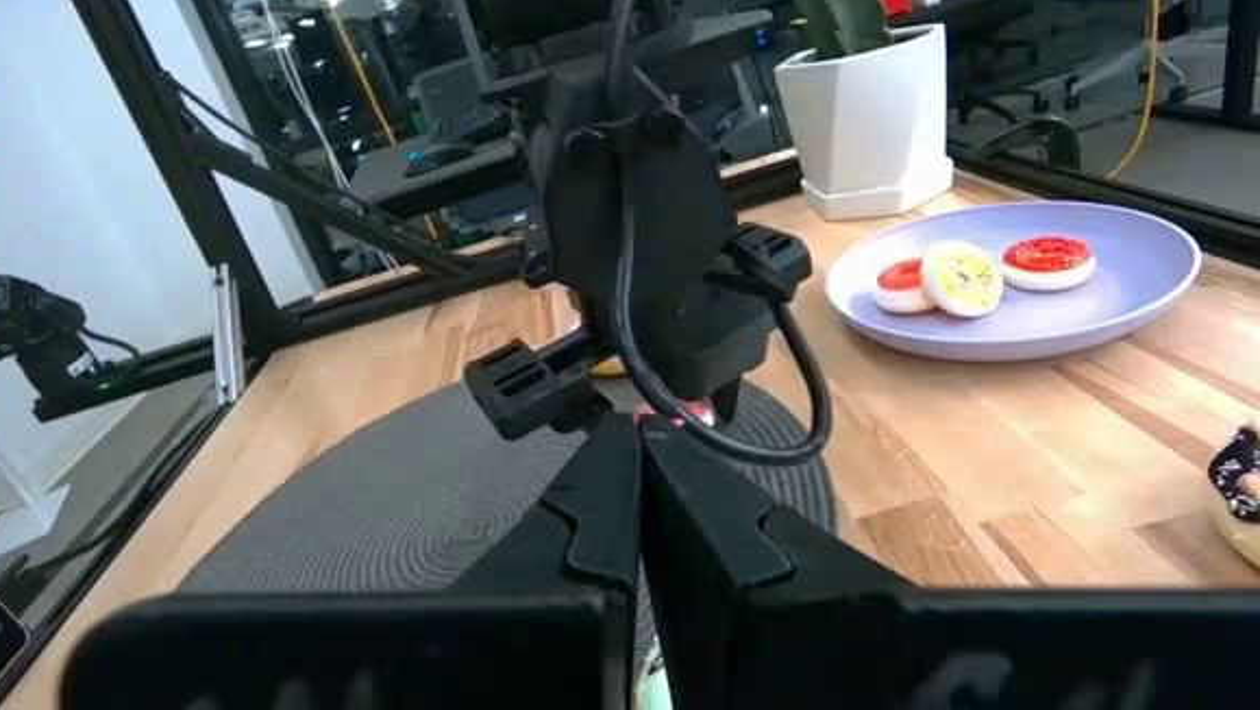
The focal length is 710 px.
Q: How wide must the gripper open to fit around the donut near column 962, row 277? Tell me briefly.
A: Edge to edge, the donut near column 962, row 277 spans 4.9 cm.
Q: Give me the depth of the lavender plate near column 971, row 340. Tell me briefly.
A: Along the camera's viewing axis, the lavender plate near column 971, row 340 is 37.0 cm out.
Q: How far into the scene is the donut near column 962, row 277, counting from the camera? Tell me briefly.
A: The donut near column 962, row 277 sits 42.4 cm from the camera.
